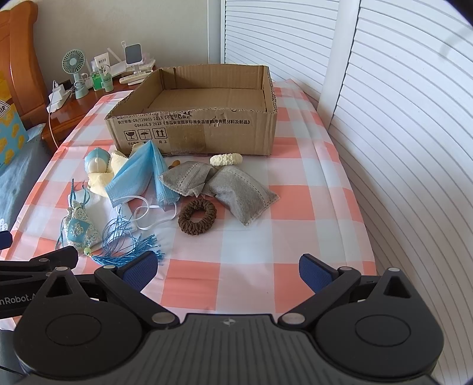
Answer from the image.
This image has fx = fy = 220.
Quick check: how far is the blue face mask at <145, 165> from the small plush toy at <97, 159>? 9.1 cm
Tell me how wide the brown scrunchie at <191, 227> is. 4.7 cm
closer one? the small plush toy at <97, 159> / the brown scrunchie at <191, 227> the brown scrunchie
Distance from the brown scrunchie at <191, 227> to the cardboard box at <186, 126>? 14.3 cm
